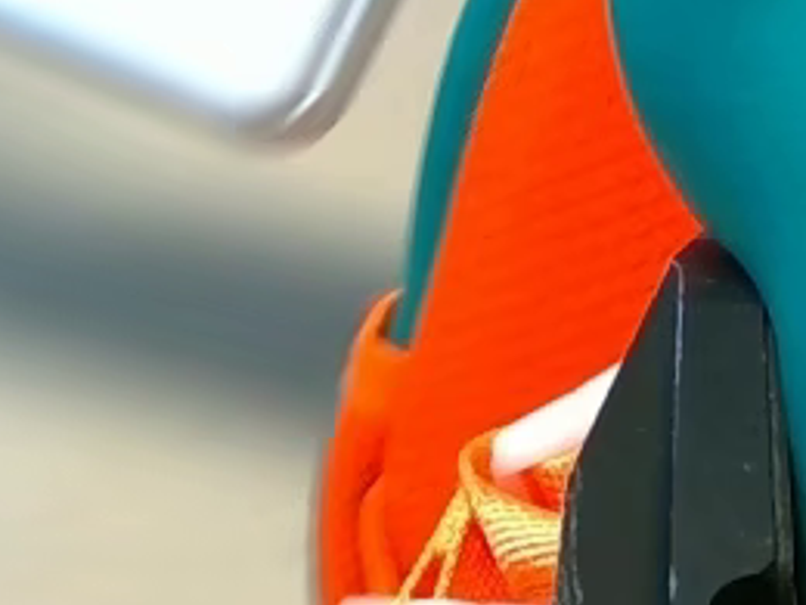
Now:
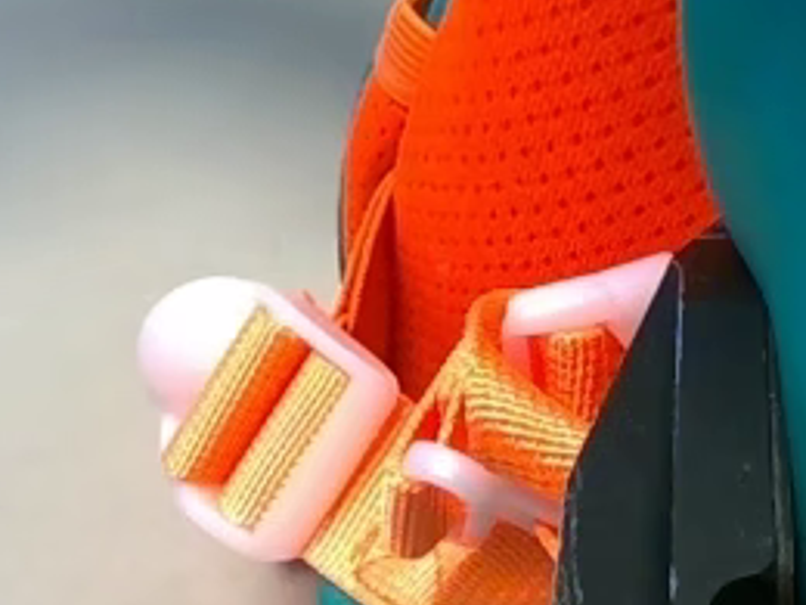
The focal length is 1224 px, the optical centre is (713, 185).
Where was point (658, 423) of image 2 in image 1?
on the gripper
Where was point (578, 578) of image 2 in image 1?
on the gripper
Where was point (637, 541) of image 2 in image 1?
on the gripper
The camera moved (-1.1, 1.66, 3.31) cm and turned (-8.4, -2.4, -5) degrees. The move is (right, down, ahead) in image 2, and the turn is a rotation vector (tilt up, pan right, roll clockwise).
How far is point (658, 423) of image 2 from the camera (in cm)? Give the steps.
Match in image 1: it moves with the camera, so can't triangulate
Depth by eye ≈ 9.3 cm
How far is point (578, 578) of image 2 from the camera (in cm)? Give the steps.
Match in image 1: it moves with the camera, so can't triangulate
Depth by eye ≈ 8.2 cm
